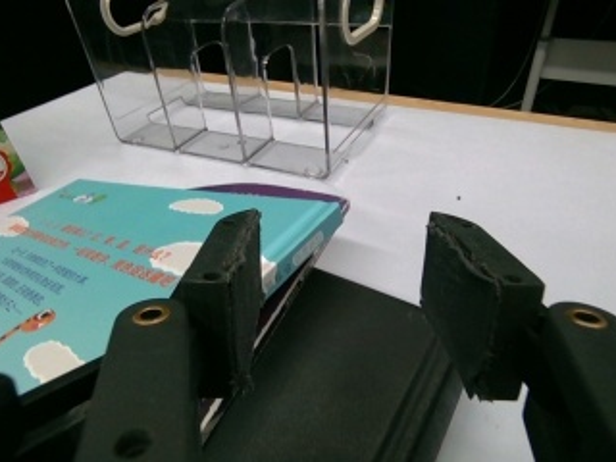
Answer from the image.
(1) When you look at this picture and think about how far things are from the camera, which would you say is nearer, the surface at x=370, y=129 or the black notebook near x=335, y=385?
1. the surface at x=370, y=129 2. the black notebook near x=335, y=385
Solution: 2. the black notebook near x=335, y=385
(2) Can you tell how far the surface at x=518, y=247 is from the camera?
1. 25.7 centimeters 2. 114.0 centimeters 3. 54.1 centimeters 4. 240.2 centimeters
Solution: 1. 25.7 centimeters
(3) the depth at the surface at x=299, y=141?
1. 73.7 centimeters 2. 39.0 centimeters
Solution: 2. 39.0 centimeters
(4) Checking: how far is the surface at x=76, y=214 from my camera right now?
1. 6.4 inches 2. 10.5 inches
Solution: 2. 10.5 inches
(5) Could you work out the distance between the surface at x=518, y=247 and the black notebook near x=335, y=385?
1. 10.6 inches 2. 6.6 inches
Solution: 2. 6.6 inches
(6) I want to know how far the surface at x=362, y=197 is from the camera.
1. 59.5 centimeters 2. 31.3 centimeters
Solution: 2. 31.3 centimeters
